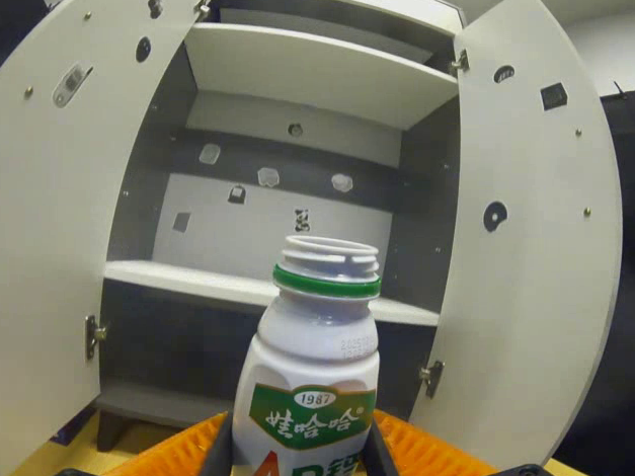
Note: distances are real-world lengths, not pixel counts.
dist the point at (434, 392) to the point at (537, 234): 27.5 centimetres.
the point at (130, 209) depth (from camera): 42.2 centimetres.
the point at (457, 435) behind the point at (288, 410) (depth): 22.1 centimetres.
